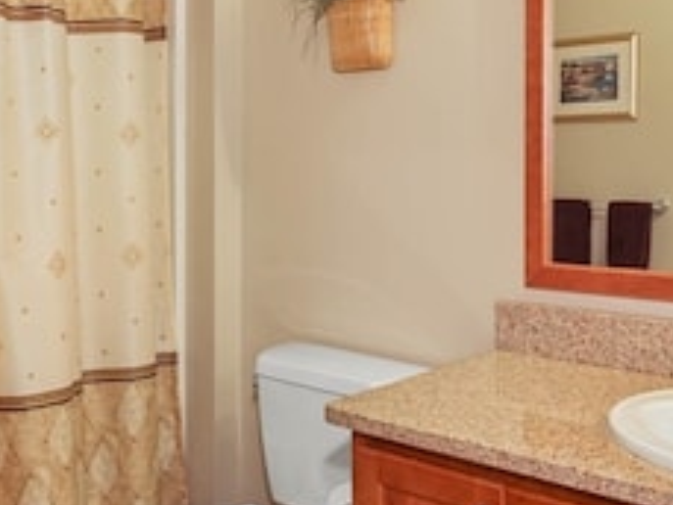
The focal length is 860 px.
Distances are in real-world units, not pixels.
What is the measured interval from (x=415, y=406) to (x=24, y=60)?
119 centimetres

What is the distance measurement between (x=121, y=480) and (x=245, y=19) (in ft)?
3.96

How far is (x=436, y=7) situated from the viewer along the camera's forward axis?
1.86 meters

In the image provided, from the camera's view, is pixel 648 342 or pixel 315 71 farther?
pixel 315 71

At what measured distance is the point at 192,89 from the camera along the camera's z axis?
2.28 metres

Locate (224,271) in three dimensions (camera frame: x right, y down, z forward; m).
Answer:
(-0.29, 0.04, 2.28)

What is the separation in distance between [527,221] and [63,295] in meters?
1.06

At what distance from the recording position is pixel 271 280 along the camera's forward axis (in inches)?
88.9

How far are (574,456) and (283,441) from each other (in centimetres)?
94

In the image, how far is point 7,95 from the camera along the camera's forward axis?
1.93 metres

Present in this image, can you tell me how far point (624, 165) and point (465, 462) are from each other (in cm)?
69

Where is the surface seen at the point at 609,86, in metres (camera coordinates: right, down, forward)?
(0.53, -0.32, 1.64)

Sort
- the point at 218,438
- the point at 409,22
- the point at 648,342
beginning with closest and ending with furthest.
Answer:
the point at 648,342 → the point at 409,22 → the point at 218,438

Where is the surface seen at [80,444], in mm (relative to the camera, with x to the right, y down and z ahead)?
(-602, 451, 2109)

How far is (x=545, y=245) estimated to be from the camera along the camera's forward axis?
1731 millimetres

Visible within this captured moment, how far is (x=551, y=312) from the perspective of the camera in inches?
67.6

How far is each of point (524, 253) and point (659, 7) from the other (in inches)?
21.5

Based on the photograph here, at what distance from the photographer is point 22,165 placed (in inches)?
76.7

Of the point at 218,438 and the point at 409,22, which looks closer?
the point at 409,22

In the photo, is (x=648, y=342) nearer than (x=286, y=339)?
Yes

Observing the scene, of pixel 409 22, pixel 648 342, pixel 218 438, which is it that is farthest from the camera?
pixel 218 438

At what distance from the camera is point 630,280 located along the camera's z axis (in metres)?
1.62

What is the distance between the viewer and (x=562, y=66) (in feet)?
5.54
